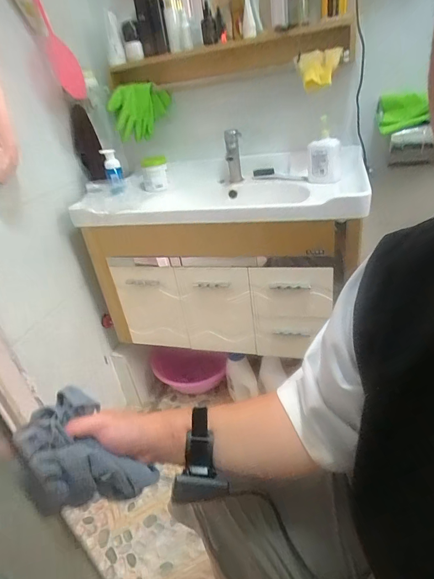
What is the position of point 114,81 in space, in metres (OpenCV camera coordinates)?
(-0.337, -0.683, 1.162)

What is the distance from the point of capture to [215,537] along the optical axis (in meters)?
0.532

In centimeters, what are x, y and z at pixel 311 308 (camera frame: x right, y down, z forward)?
(24.9, 5.0, 93.5)

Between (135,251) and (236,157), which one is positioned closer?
(135,251)

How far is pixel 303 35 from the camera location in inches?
37.16

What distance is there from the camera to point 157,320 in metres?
1.126

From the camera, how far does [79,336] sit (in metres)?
1.204

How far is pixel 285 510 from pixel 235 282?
22.31 inches

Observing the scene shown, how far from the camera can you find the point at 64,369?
3.769ft

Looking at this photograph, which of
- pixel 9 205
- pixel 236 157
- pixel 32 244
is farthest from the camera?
pixel 236 157

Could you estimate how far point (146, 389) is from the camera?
140.6 centimetres

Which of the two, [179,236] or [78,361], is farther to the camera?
[78,361]

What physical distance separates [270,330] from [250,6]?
0.903 metres

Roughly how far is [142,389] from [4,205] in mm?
824

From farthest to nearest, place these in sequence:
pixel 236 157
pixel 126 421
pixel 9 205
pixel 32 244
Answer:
1. pixel 236 157
2. pixel 32 244
3. pixel 9 205
4. pixel 126 421

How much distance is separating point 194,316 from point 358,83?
807 mm

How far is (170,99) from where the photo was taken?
1.193 m

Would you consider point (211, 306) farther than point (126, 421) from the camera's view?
Yes

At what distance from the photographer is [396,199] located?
1173mm

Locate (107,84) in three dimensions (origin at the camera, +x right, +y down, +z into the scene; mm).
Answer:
(-355, -662, 1145)

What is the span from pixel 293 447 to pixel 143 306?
0.747 metres

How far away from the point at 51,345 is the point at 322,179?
96.6cm

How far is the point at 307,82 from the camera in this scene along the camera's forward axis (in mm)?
968
